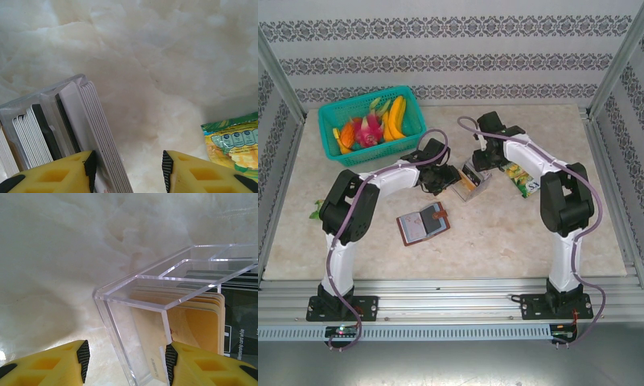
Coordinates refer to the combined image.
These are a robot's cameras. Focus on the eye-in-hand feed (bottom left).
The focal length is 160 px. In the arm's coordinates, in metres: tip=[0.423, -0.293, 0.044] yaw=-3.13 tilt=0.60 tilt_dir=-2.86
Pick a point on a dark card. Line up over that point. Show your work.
Dark card: at (242, 313)
Going straight down, the gripper lands at: (107, 329)
Error right in the picture ≈ 0.058 m
Error up in the picture ≈ 0.020 m
Picture right, in the arm's axes = (cos(yaw), sin(yaw)) = (cos(-3.13), sin(-3.13)) = (-1.000, -0.012)
Picture up, in the arm's axes = (-sin(yaw), cos(yaw)) = (0.012, -1.000)
Move = error right × picture right + error up × picture up = 0.058 × (-1.000, -0.012) + 0.020 × (0.012, -1.000) = (-0.058, -0.021) m
Goal = tip + move = (0.423, -0.293) + (-0.058, -0.021) = (0.365, -0.314) m
Distance to move = √((-0.058)² + (-0.021)²) = 0.062 m
Lined up before the move (within 0.02 m)? 0.062 ≥ 0.02, so no
